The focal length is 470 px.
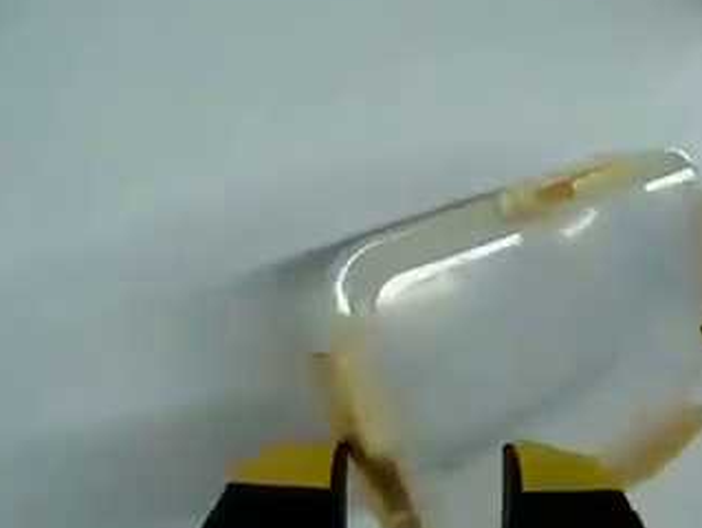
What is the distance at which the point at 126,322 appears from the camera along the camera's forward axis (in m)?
0.173

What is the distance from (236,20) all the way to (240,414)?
0.173 metres

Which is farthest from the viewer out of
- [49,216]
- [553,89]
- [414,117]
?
[553,89]

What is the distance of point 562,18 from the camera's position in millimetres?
239

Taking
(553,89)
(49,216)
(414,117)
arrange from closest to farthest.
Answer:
(49,216) < (414,117) < (553,89)

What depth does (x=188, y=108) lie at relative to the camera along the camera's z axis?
0.608 ft

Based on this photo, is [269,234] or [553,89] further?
[553,89]

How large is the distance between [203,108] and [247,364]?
108 mm

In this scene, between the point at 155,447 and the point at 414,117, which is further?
the point at 414,117

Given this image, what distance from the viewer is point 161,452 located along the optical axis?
0.171 meters

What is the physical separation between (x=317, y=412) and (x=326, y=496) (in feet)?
0.336

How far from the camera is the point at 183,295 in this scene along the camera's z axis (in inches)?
7.06

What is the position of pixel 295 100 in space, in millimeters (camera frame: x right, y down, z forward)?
(-26, -72, 197)

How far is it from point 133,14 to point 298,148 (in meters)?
0.108

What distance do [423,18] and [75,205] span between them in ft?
0.623

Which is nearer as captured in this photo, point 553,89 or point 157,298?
point 157,298

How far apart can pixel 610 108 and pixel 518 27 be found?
77mm

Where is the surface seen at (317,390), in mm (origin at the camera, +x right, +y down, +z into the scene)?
(-15, 52, 188)

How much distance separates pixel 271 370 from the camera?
0.607 feet

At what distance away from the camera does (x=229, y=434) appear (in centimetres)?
17.8

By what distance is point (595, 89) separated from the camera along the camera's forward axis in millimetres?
239

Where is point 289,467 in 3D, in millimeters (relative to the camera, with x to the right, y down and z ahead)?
(-15, 45, 95)

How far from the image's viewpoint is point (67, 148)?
0.563ft
